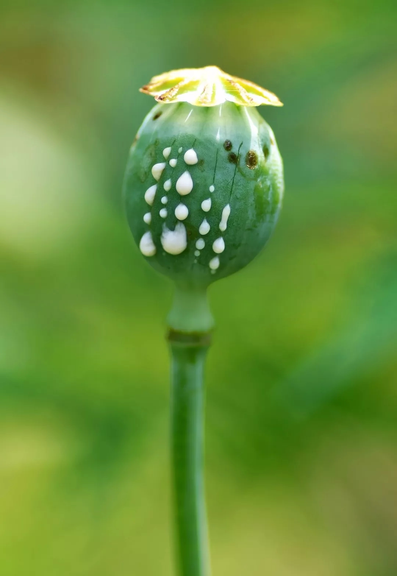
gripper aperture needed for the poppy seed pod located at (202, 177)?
About 36 millimeters.
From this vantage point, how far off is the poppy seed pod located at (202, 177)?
Somewhere near 213 millimeters.
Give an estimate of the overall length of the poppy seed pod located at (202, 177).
Roughly 51 millimeters.
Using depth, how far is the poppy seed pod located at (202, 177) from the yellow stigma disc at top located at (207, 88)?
21 millimeters or so.
